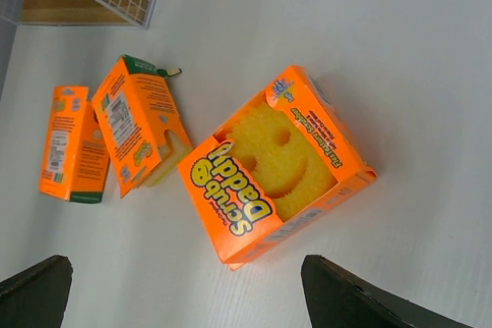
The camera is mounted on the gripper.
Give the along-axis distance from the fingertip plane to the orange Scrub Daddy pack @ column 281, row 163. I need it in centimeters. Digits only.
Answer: 14.4
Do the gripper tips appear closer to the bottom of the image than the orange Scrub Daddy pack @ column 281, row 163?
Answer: yes
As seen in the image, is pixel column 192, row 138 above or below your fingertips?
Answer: above
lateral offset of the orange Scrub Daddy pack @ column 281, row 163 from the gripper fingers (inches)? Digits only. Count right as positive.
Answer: 2.8
